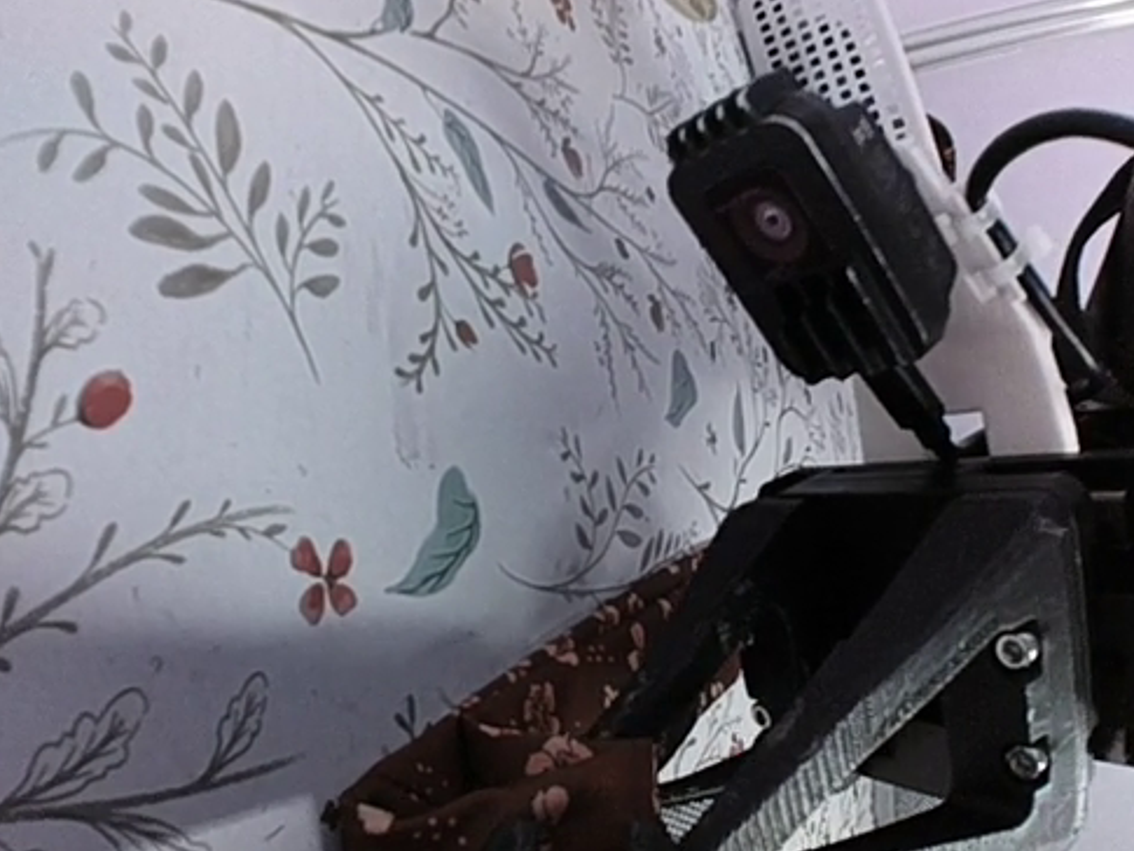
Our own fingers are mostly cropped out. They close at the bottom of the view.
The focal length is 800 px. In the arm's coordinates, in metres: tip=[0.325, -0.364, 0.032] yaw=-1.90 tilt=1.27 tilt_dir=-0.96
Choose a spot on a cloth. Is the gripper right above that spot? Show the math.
Cloth: at (510, 756)
Spot straight below the gripper: (443, 837)
Offset right in the image ≈ 0.005 m
Offset up in the image ≈ 0.012 m
Image right, in the arm's axes = (cos(yaw), sin(yaw)) = (cos(-1.90), sin(-1.90)) = (-0.323, -0.946)
Image up, in the arm's axes = (-sin(yaw), cos(yaw)) = (0.946, -0.323)
Move = offset right × image right + offset up × image up = 0.005 × (-0.323, -0.946) + 0.012 × (0.946, -0.323) = (0.010, -0.009) m
Goal = tip + move = (0.325, -0.364) + (0.010, -0.009) = (0.335, -0.373) m
Distance to move = √(0.010² + (-0.009)²) = 0.013 m
Lined up (within 0.02 m)? 0.013 < 0.02, so yes
